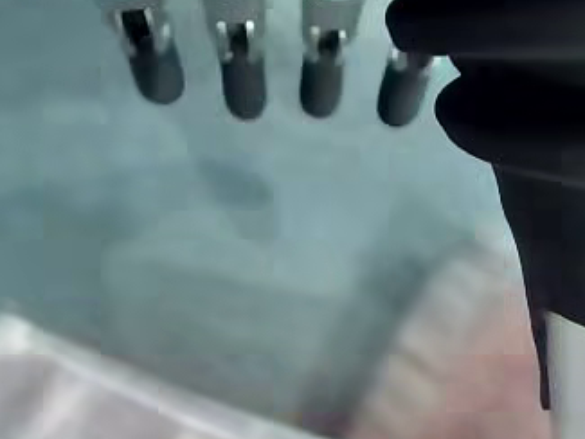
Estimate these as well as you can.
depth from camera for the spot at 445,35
Approximately 5.9 centimetres.
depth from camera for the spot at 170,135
Approximately 21.4 centimetres.
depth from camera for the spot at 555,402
Approximately 7.4 centimetres.
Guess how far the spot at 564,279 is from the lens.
Approximately 6.4 centimetres.
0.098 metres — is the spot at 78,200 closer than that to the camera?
No.
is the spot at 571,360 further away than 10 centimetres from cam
No.
